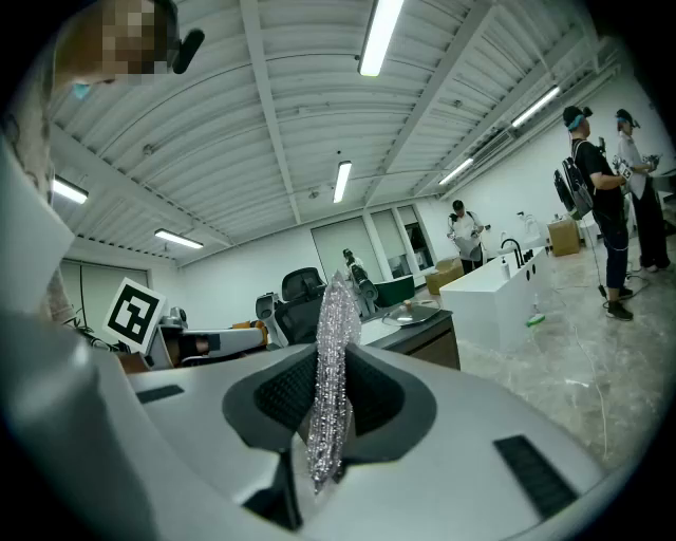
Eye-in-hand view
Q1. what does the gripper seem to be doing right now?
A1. Holding a shiny, sparkly item

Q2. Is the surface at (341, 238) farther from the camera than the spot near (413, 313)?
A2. yes

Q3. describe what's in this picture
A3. A fisheye view from a gripper with a glittery, translucent-looking item between its dark pads, in a white-walled room with a black office chair, a white counter with a black faucet, and people standing on the right wearing headgear.

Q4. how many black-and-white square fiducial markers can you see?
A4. One

